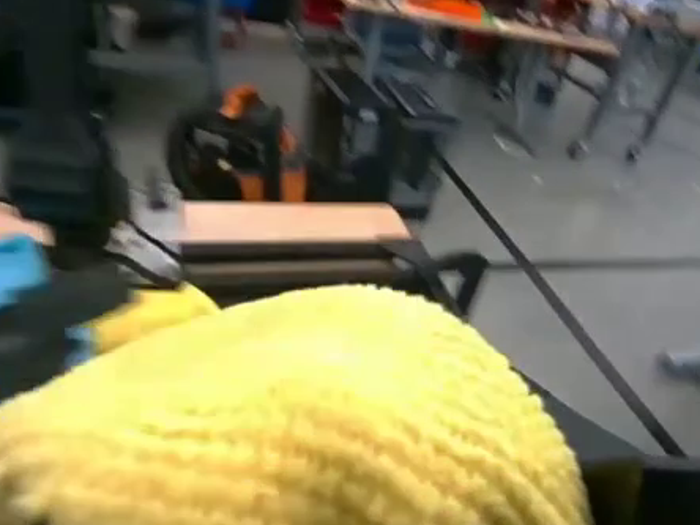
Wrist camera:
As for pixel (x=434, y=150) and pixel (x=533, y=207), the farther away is pixel (x=533, y=207).
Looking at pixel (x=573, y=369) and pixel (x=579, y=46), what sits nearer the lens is pixel (x=573, y=369).
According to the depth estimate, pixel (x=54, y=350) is 0.8 feet from the camera.
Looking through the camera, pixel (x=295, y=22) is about 12.2 feet away.
